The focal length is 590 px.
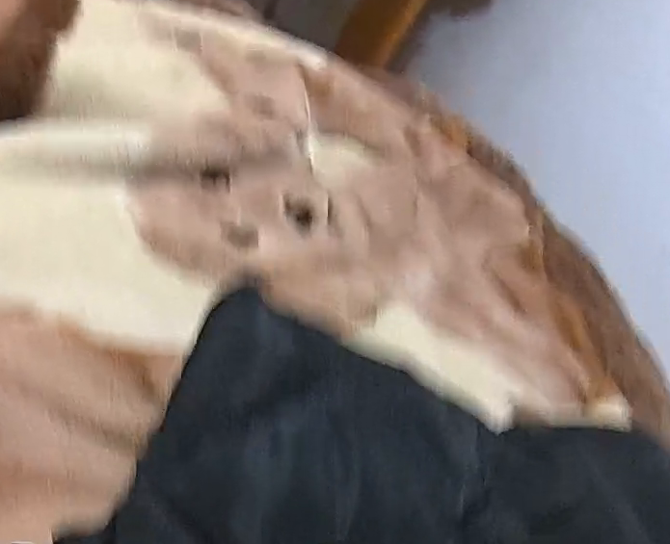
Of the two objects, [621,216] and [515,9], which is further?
[515,9]

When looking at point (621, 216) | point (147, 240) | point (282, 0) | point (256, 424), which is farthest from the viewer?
point (282, 0)

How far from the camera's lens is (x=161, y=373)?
0.289 metres

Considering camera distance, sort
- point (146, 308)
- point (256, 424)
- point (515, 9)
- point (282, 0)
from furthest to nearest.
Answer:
point (282, 0) > point (515, 9) > point (146, 308) > point (256, 424)

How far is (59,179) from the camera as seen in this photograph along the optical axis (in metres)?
0.383

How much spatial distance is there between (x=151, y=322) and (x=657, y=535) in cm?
29.3

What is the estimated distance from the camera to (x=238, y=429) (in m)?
0.184

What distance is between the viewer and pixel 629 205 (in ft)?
4.964

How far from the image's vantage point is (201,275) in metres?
0.392

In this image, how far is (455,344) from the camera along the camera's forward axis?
493 mm

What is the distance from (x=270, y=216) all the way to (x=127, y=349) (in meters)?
0.216

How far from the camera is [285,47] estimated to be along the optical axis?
717 millimetres

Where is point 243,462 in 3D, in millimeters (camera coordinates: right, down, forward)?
(-27, 58, 172)

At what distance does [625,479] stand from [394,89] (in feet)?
2.887

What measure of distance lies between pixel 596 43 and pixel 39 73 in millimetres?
1828

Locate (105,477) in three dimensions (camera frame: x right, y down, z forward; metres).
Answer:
(-0.098, 0.088, 0.232)

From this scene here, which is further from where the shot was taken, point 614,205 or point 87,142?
point 614,205

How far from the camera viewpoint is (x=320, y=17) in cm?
288.1

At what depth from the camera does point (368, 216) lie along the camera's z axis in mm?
568

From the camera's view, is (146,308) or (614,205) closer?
(146,308)

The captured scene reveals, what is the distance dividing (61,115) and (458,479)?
373mm

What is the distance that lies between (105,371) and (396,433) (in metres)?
0.146

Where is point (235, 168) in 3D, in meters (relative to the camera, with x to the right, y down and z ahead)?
(-0.081, -0.090, 0.503)
